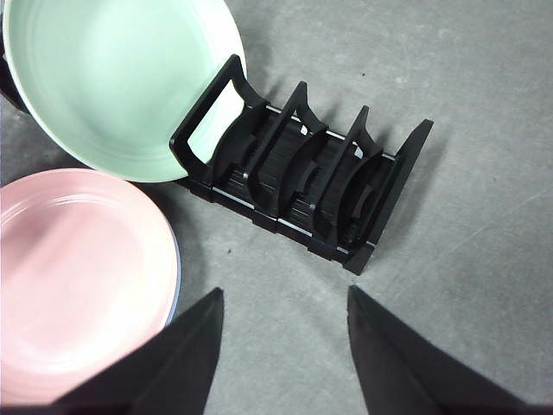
To get my fingers lined up with the green plate located at [112, 78], which way and how far do I move sideways?
For the green plate located at [112, 78]: 144 mm left.
What is the Euclidean distance from the gripper fingertips to the rack located at [302, 181]?
It measures 243 mm.
Please tell me if, in the camera image, the end effector must shift up or down to be aimed at the green plate located at [112, 78].
Up, in the camera frame.
What is the forward (approach-axis) distance from the jaw tips to the green plate located at [112, 78]?
The green plate located at [112, 78] is 243 mm ahead.
